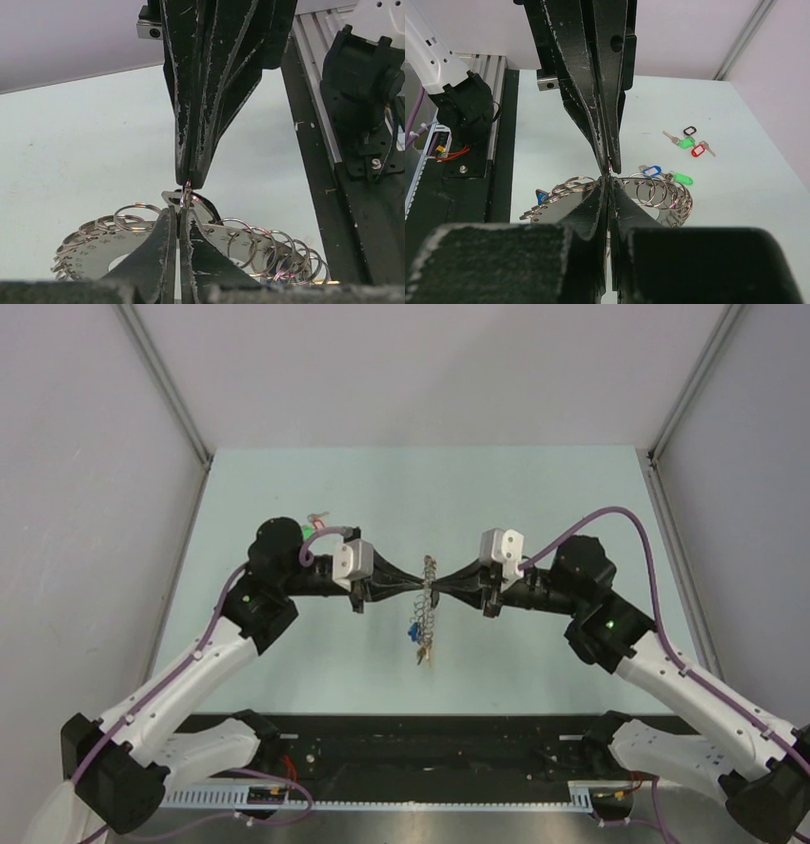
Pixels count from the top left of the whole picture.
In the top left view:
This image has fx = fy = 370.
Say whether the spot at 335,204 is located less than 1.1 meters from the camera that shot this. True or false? True
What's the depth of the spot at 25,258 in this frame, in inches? 20.1 inches
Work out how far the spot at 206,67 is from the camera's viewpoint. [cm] 15.0 centimeters
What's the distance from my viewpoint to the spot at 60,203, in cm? 56.8 centimeters
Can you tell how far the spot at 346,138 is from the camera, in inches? 21.1 inches
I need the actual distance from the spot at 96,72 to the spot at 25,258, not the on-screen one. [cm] 47.1 centimeters
